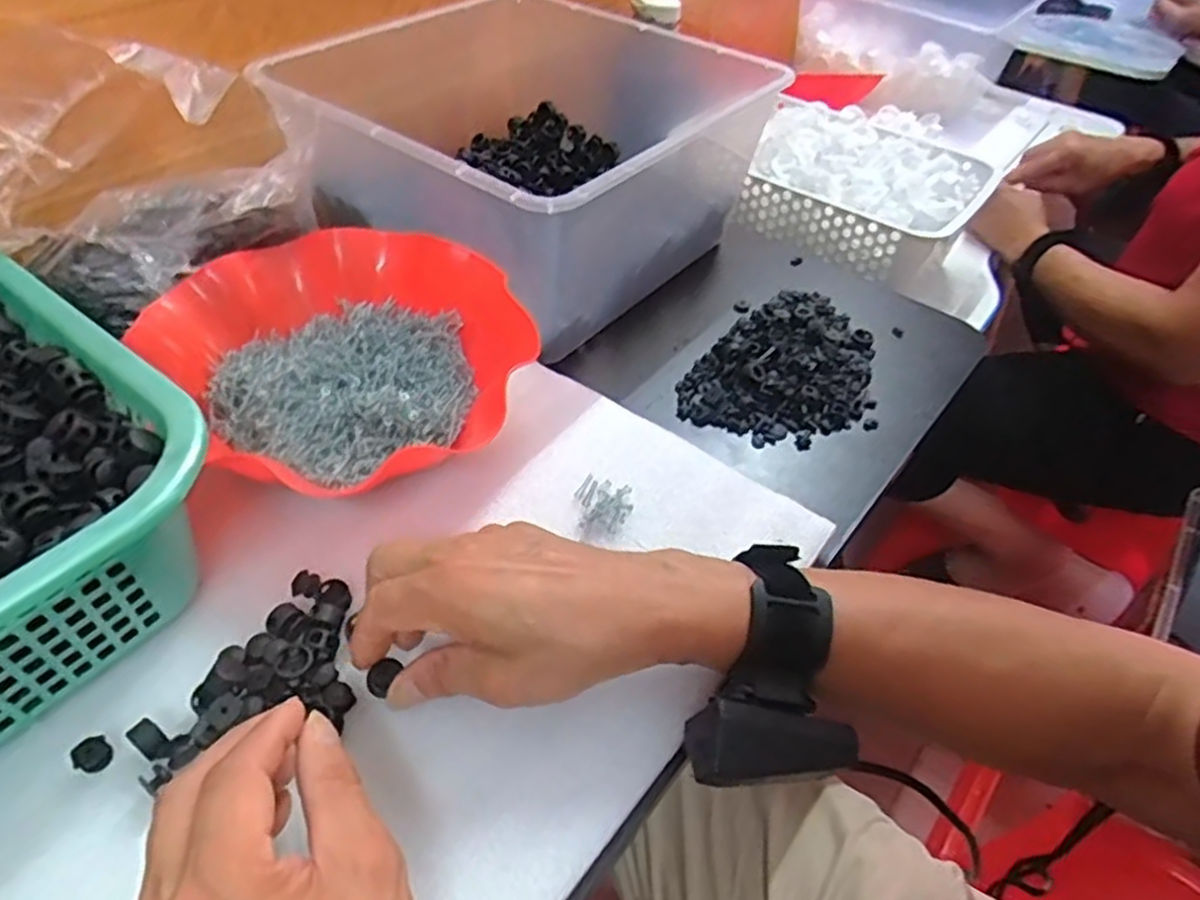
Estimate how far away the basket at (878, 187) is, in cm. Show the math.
Endpoints: (753, 156), (959, 232)
True size ≈ 23.2 cm
Size in pixels = √((959 - 753)² + (232 - 156)²) = 220 px
Focal length ≈ 740 px
Depth = focal length · true size / size in pixels = 740 · 23.2 / 220 = 78.0 cm
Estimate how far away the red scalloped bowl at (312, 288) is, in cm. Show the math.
Endpoints: (124, 339), (542, 342)
True size ≈ 26.1 cm
Size in pixels = √((542 - 124)² + (342 - 339)²) = 418 px
Depth = focal length · true size / size in pixels = 740 · 26.1 / 418 = 46.2 cm
